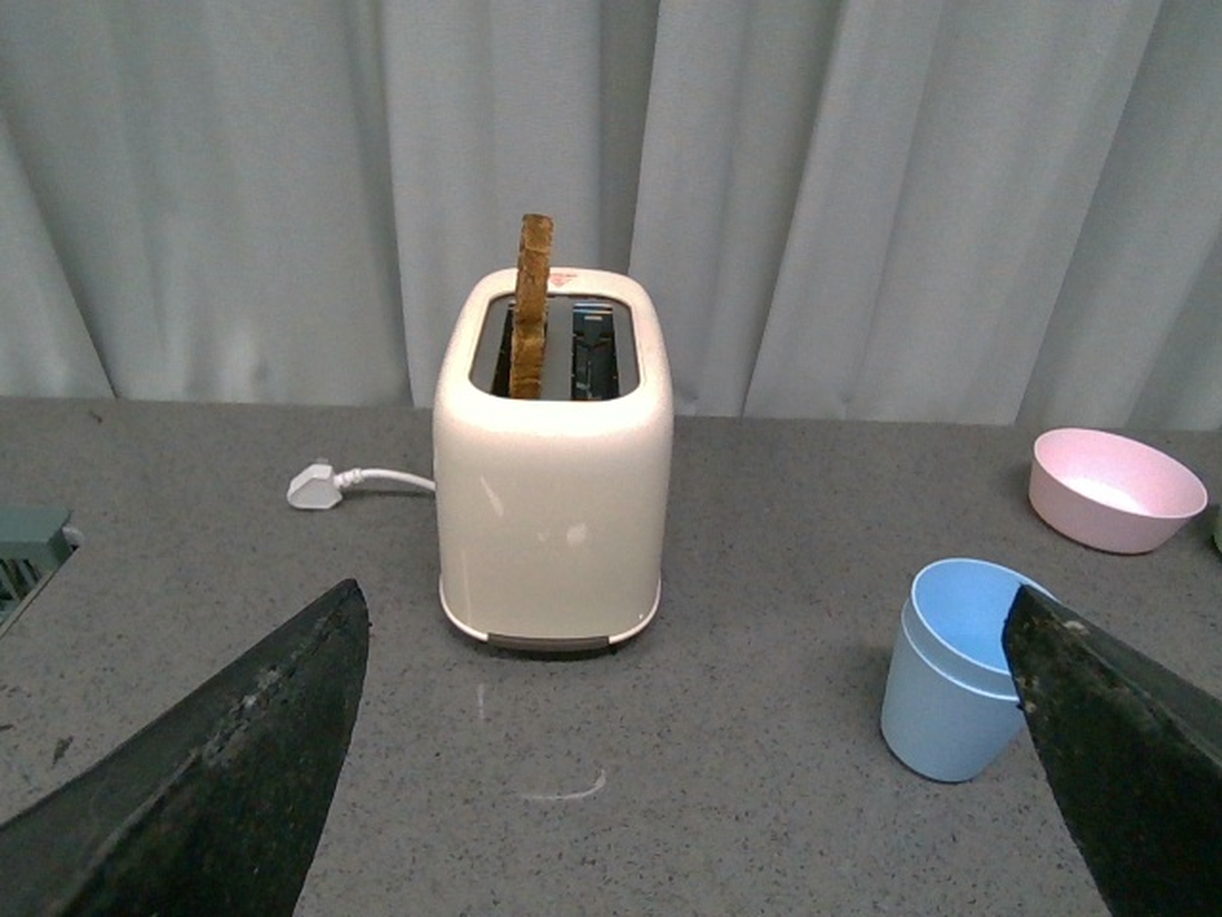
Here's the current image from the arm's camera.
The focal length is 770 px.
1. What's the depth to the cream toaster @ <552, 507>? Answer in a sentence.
From the viewpoint of this photo, the cream toaster @ <552, 507> is 389 mm away.
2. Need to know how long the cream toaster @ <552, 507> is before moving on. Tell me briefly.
Lengthwise, the cream toaster @ <552, 507> comes in at around 252 mm.
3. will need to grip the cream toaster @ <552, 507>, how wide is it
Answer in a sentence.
The span of the cream toaster @ <552, 507> from edge to edge is 122 mm.
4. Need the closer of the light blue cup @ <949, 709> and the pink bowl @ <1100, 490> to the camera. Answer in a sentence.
Between the light blue cup @ <949, 709> and the pink bowl @ <1100, 490>, the one more in the foreground is the light blue cup.
